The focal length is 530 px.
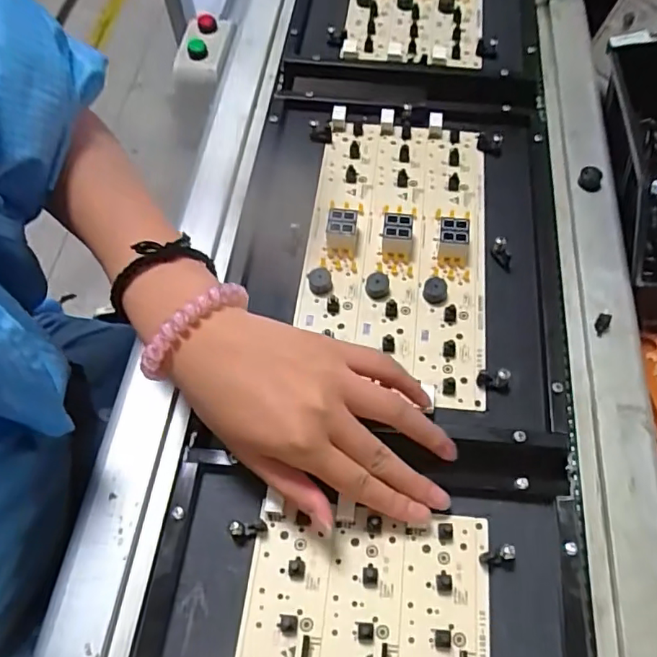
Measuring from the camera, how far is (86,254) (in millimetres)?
615

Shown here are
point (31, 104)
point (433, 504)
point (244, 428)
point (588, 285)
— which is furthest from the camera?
point (588, 285)

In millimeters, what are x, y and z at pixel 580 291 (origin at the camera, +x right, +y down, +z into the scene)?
(181, -25, 375)

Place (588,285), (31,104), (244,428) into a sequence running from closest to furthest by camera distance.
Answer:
(244,428)
(31,104)
(588,285)

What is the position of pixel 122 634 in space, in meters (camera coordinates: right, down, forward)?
(-0.106, 0.159, 0.267)

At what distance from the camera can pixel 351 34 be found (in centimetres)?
53.0

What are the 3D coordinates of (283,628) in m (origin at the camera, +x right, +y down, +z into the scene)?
(-0.024, 0.160, 0.269)

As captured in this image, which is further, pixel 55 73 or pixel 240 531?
pixel 55 73

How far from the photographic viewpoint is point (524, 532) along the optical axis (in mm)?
287

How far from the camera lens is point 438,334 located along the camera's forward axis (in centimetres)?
36.0

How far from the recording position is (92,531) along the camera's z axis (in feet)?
0.955

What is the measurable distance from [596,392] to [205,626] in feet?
0.875

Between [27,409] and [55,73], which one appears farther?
[55,73]

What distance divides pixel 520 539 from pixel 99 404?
33.9 cm

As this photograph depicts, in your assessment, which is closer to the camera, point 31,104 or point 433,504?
point 433,504

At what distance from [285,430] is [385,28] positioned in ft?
1.476

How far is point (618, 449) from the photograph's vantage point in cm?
29.9

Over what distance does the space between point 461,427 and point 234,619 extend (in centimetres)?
17.0

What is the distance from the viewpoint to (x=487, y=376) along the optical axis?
332mm

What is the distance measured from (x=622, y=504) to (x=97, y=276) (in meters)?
0.568

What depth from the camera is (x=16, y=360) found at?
239mm

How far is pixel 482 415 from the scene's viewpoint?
32.8 centimetres

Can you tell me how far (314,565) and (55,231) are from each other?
482 mm
